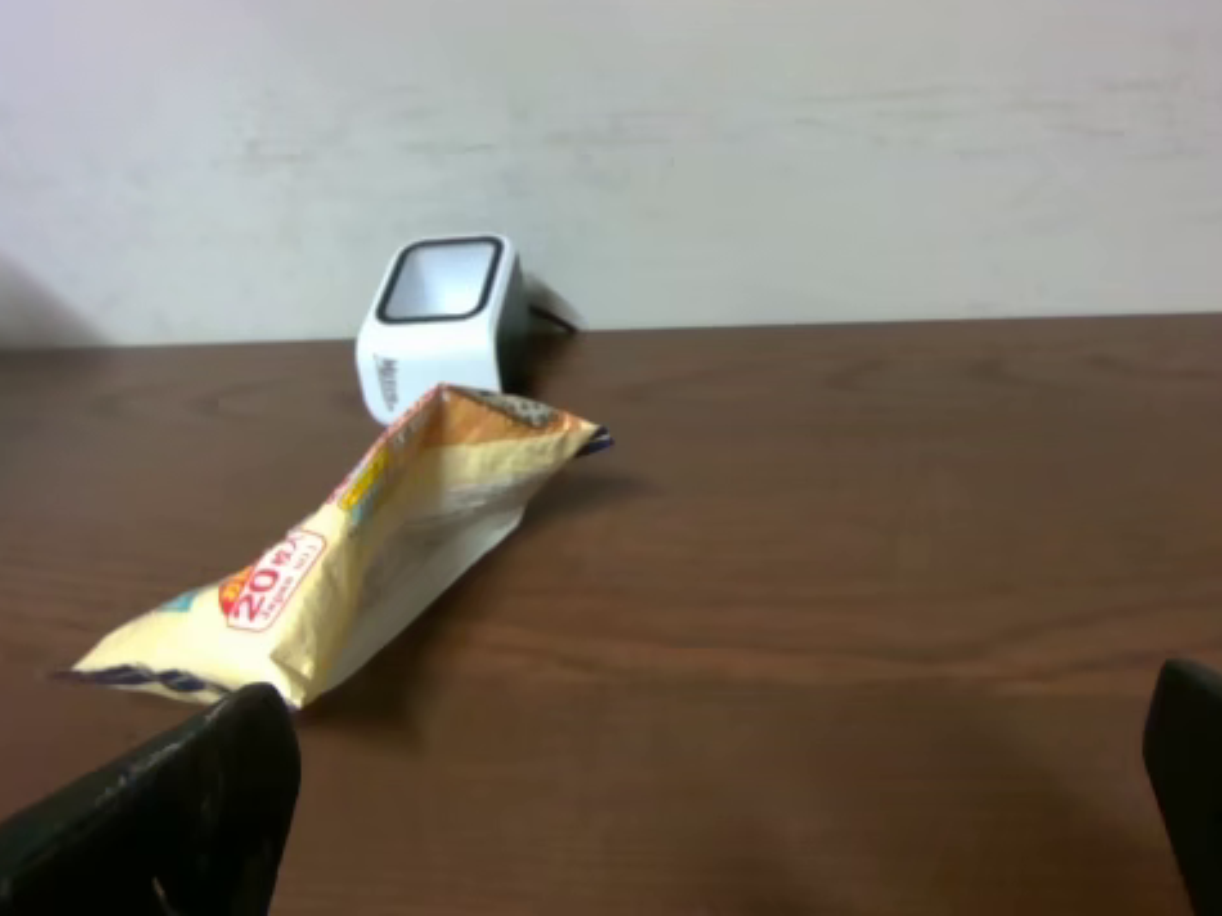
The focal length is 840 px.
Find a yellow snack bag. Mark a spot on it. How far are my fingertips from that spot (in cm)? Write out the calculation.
Where the fingertips would meet: pixel (702, 755), depth: about 9.5 cm
Yellow snack bag: pixel (291, 621), depth: about 27.8 cm
Forward = object depth - fingertip depth = 27.8 - 9.5 = 18.3 cm
Right of the fingertips: about -13.8 cm
Down from the fingertips: about 2.3 cm
Distance = sqrt(forward^2 + right^2 + down^2) = sqrt(18.3^2 + (-13.8)^2 + 2.3^2) = 23.0 cm
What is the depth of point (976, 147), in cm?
54.1
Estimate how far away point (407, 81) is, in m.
0.560
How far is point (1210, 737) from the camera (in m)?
0.083
